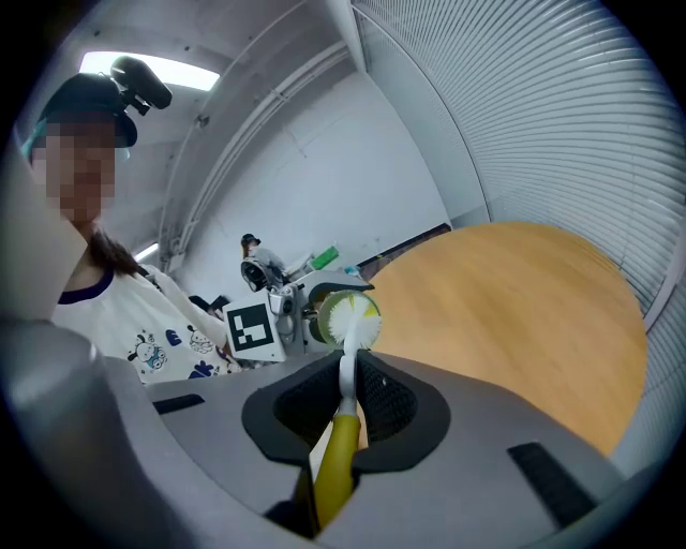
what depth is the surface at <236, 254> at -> approximately 113.0 in
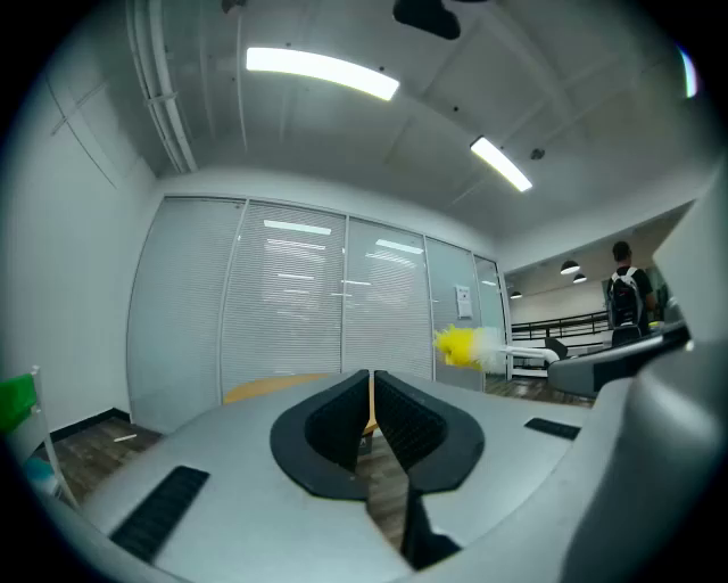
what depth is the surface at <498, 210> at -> approximately 114.6 in
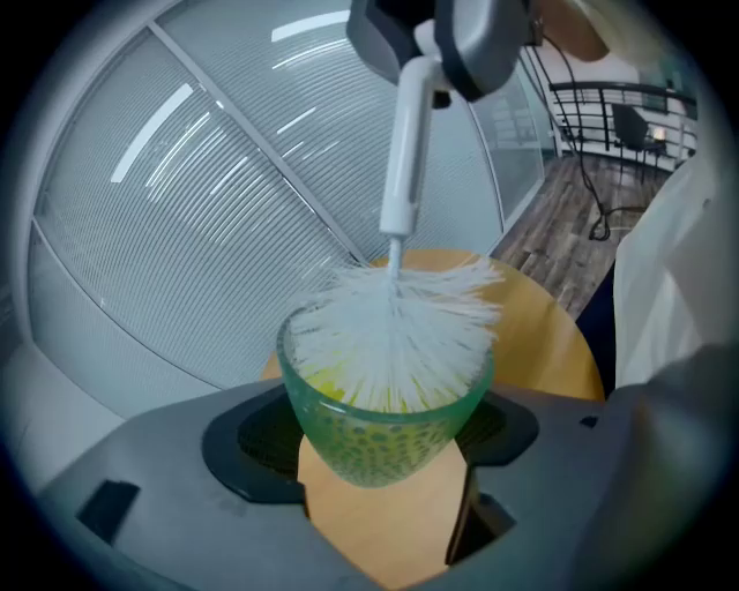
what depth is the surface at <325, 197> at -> approximately 23.9 in
